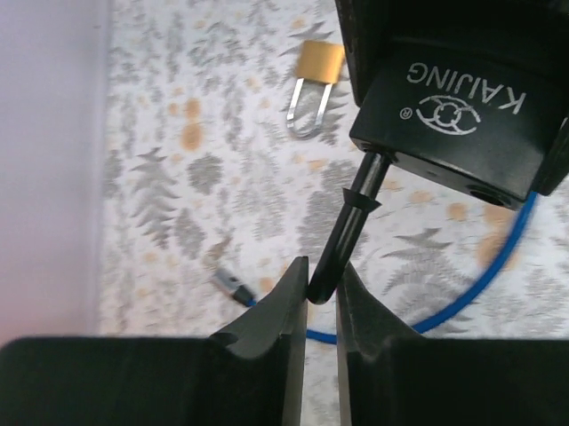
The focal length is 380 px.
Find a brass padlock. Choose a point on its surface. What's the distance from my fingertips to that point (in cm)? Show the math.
Where the fingertips would meet: at (323, 265), depth ≈ 14.9 cm
Brass padlock: at (323, 55), depth ≈ 44.8 cm
Ahead = object depth - fingertip depth = 44.8 - 14.9 = 29.9 cm
Right of the fingertips ≈ -0.5 cm
Down from the fingertips ≈ -20.9 cm
Straight-line distance = sqrt(ahead^2 + right^2 + down^2) = sqrt(29.9^2 + (-0.5)^2 + (-20.9)^2) = 36.5 cm
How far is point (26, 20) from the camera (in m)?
0.525
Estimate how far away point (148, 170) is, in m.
0.578
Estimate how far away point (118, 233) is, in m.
0.601
